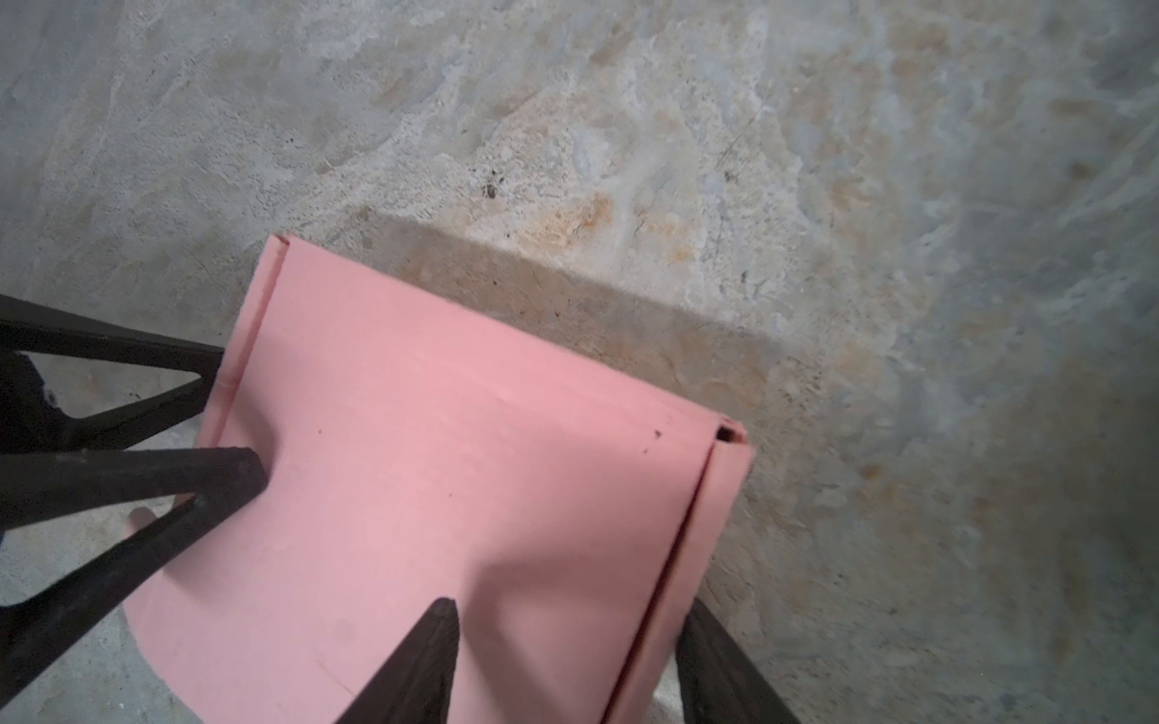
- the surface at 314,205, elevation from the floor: 0 cm
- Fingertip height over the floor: 5 cm
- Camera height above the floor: 14 cm
